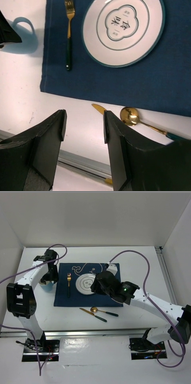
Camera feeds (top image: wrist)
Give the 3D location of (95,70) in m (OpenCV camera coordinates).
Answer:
(-0.001, -0.061, 0.376)

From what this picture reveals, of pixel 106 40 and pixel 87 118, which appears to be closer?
pixel 106 40

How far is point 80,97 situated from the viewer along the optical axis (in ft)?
1.302

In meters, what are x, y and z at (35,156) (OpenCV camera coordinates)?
(-0.029, 0.030, 0.075)

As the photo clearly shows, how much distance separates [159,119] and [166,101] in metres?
0.039

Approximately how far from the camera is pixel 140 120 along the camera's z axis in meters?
0.334

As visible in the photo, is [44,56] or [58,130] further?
[44,56]

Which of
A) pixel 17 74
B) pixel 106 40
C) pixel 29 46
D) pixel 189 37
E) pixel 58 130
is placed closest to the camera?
pixel 58 130

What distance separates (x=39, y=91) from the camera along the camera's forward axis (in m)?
0.461

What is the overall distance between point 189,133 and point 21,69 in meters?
0.485

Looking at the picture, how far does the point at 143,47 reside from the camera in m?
0.318

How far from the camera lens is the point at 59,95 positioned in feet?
1.397

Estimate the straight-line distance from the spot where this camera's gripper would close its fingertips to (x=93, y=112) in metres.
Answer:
0.238

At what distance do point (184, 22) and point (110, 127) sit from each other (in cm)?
28.2

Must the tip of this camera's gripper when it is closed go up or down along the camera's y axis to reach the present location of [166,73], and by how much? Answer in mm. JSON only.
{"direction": "up", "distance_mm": 60}

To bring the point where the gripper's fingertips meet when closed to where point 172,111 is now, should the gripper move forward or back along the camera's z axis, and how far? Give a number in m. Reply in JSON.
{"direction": "forward", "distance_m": 0.157}

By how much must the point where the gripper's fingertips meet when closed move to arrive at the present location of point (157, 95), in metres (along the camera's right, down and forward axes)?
(0.135, -0.018, 0.168)

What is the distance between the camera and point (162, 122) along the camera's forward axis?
318 mm

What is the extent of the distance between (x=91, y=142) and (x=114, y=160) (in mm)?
304

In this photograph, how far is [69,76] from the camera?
40.9 cm

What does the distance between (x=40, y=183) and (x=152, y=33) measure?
12.45 inches

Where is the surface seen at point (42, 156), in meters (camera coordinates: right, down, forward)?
(-0.030, 0.034, 0.086)

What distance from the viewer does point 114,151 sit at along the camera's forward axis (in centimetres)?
9.7

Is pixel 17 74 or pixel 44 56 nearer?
pixel 44 56

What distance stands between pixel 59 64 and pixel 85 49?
3.66 inches

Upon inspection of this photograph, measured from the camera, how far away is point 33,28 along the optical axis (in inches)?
18.11

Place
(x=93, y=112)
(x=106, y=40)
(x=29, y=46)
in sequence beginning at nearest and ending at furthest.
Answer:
(x=106, y=40)
(x=93, y=112)
(x=29, y=46)
